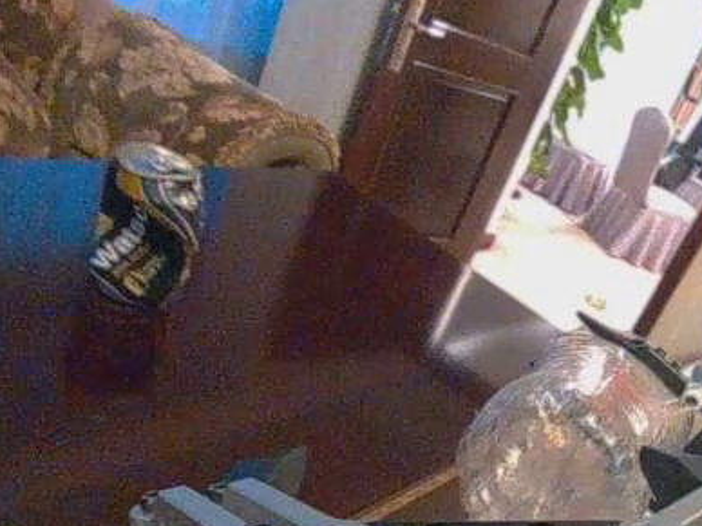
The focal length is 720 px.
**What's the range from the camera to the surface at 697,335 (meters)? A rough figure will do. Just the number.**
2.3

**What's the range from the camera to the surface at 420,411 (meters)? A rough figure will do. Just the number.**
0.5

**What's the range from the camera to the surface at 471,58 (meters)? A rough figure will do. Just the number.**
2.4

